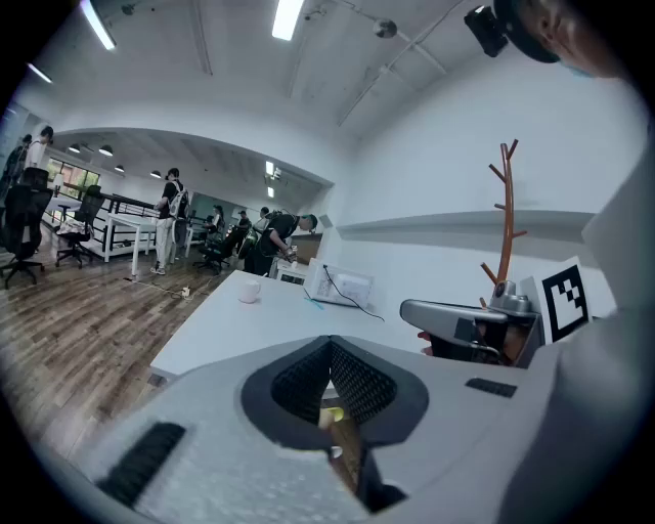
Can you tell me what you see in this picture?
I see a bright white office-like room with a wooden floor, several people and black chairs in the background, a white table, a brown branching stand, and a gripper up close in front.

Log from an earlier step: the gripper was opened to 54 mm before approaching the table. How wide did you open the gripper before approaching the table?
I opened the gripper to 54 mm.

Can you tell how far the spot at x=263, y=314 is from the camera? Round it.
0.6m

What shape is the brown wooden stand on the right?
It is shaped like a bare tree, with a tall upright trunk and short branches sticking out.

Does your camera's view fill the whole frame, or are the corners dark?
The corners are dark, as the wide-angle view looks rounded and distorted at the edges.

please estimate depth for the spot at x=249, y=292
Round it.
0.6m

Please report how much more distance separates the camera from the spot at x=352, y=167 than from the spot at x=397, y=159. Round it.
0.9m

